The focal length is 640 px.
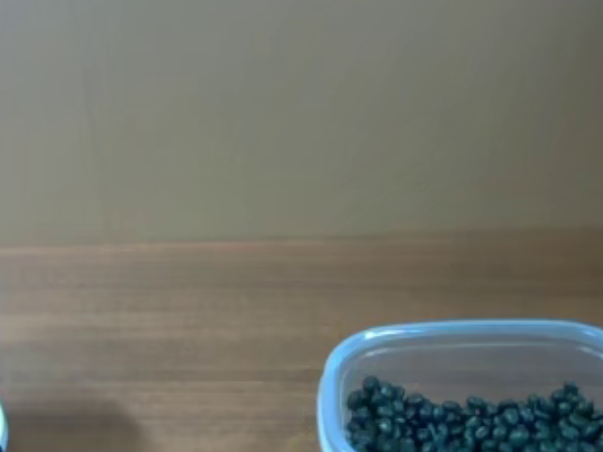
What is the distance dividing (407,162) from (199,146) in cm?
19.4

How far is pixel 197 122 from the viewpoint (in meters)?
0.588

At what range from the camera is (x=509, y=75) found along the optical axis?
557 mm

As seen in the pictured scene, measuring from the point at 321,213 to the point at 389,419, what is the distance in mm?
325

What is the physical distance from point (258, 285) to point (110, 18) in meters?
0.260

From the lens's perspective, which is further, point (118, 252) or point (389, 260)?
point (118, 252)

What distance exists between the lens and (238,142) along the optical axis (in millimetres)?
594

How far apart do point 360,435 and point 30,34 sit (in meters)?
0.458

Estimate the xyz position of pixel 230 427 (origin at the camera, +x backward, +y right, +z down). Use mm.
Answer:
(-381, -43, 122)

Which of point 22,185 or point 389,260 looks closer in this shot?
point 389,260

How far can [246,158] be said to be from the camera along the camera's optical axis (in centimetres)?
60.0

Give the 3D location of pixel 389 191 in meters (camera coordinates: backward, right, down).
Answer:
(-0.606, 0.084, -0.032)

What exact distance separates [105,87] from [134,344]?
0.800 ft

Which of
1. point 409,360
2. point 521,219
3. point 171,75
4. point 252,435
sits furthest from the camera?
point 521,219

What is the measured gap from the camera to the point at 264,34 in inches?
21.81

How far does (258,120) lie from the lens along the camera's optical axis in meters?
0.585

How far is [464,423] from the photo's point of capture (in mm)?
325

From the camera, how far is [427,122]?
57.7 centimetres

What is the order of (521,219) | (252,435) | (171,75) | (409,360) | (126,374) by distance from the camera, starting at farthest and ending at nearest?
(521,219)
(171,75)
(126,374)
(252,435)
(409,360)

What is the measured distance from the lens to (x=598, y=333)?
1.052 feet

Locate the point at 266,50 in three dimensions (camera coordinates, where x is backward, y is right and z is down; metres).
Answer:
(-0.559, -0.030, -0.151)

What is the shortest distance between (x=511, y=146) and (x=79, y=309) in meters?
0.404

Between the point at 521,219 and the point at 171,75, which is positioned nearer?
the point at 171,75
